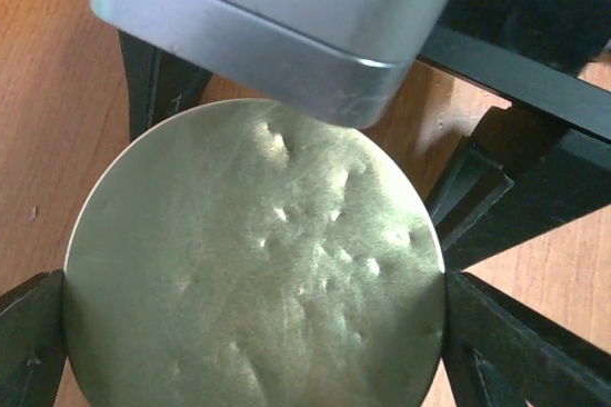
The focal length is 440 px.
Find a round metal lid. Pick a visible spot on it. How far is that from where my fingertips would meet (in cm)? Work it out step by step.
Where the fingertips would meet: pixel (254, 301), depth ~ 9.5 cm
Round metal lid: pixel (253, 261), depth ~ 9.1 cm
Ahead = object depth - fingertip depth = 9.1 - 9.5 = -0.4 cm
Right of the fingertips ~ 0.0 cm
Down from the fingertips ~ -1.0 cm
Distance = sqrt(ahead**2 + right**2 + down**2) = sqrt((-0.4)**2 + 0.0**2 + (-1.0)**2) = 1.1 cm
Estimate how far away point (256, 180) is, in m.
0.095
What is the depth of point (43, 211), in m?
0.163
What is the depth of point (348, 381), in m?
0.085
